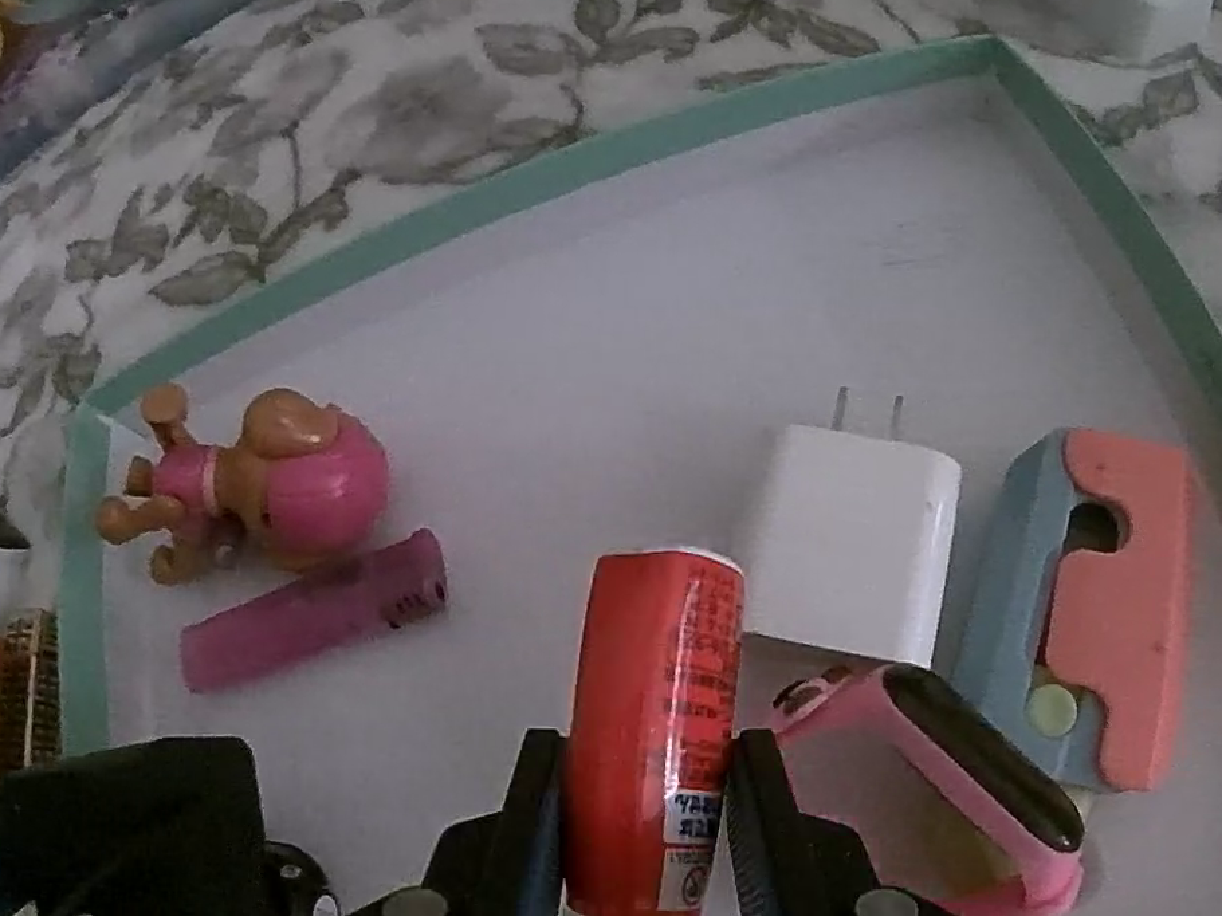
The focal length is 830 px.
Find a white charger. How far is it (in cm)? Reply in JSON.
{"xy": [843, 550], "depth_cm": 14.5}
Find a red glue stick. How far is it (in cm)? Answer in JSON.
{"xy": [664, 617], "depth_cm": 10.9}
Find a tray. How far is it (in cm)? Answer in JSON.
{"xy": [582, 344], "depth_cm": 20.3}
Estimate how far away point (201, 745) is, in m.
0.134
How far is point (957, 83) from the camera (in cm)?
18.7
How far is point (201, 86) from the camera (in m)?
0.309
